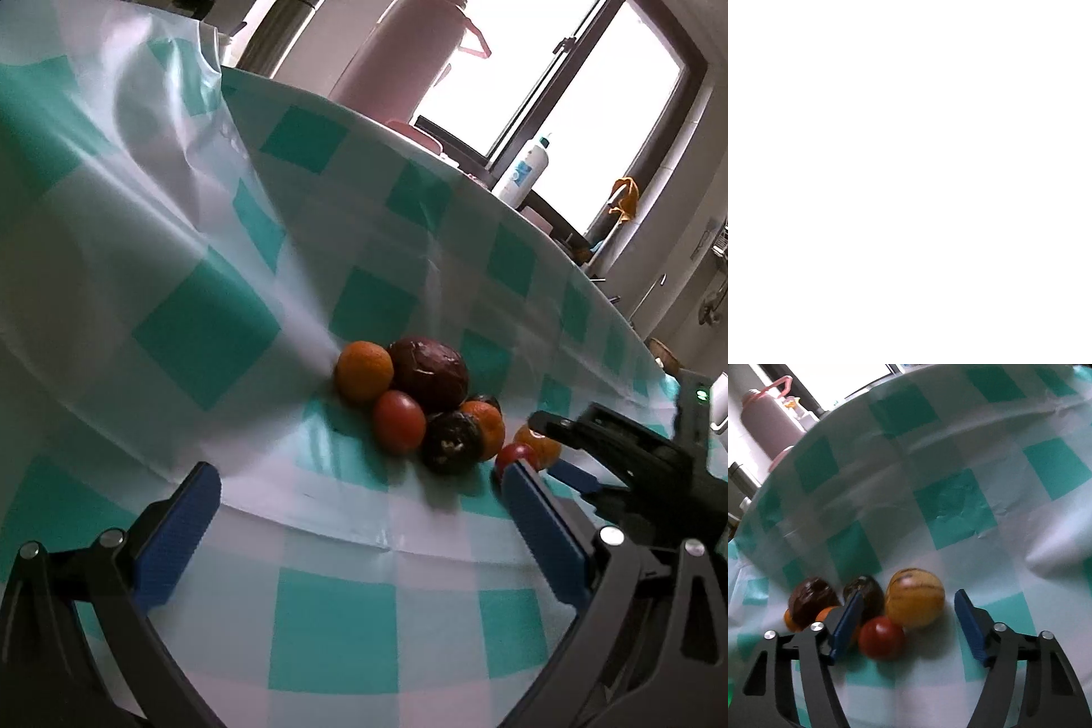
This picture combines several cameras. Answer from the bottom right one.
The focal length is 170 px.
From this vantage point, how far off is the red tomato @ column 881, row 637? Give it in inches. Around 4.3 in.
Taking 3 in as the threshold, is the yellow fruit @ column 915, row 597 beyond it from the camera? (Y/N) Y.
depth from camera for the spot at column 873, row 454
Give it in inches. Around 5.7 in.
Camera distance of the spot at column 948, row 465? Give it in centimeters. Around 13.6 cm.
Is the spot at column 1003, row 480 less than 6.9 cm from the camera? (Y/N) N.
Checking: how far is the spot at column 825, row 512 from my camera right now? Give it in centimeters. Around 16.9 cm.
